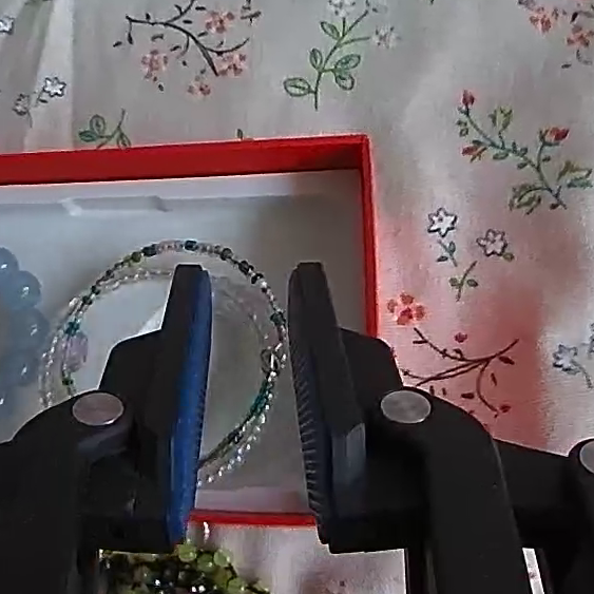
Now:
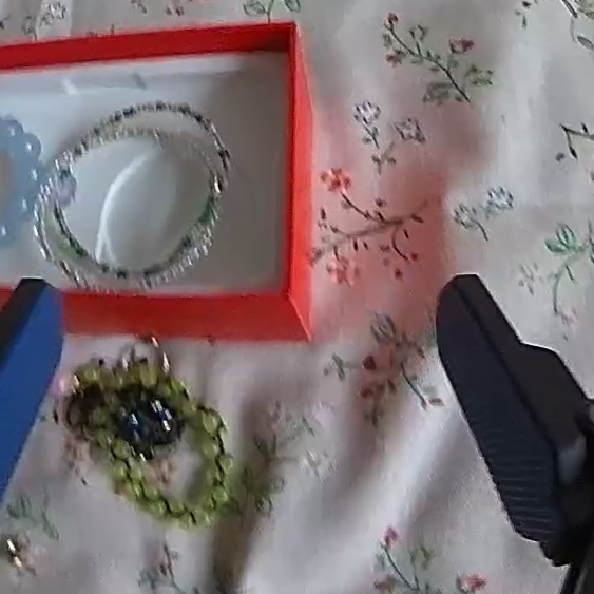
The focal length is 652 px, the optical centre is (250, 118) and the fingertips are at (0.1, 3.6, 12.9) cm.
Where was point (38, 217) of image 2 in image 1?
[42, 384]
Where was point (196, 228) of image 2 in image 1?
[246, 420]
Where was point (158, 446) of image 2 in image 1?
out of view
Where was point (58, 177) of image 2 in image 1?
[64, 332]
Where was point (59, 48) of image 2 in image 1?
[58, 160]
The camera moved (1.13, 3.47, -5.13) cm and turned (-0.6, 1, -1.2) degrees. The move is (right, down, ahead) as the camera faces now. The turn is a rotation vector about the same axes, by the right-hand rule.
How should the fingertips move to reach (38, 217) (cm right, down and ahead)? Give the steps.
Same point in image 1: (42, 384)
Lens distortion: too large to triangulate
Depth ≈ 20.8 cm
Right of the camera ≈ -7.1 cm
Down from the camera ≈ 3.3 cm
Offset = (right, down, depth) - fingertips = (-7.1, 3.3, 20.8) - (0.1, 3.6, 12.9) = (-7.2, -0.3, 7.9) cm
Would closing now pinch that exact spot? no
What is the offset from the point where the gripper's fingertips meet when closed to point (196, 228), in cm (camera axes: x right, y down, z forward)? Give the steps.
Same point in image 1: (246, 420)
Lens distortion: too large to triangulate
Depth ≈ 18.9 cm
Right of the camera = (x - centre x) · depth / focal length = (196 - 250) · 18.9 / 652 = -1.6 cm
Down from the camera = (y - centre y) · depth / focal length = (228 - 118) · 18.9 / 652 = 3.2 cm
Offset = (right, down, depth) - fingertips = (-1.6, 3.2, 18.9) - (0.1, 3.6, 12.9) = (-1.7, -0.4, 6.0) cm
Would closing now pinch that exact spot? no
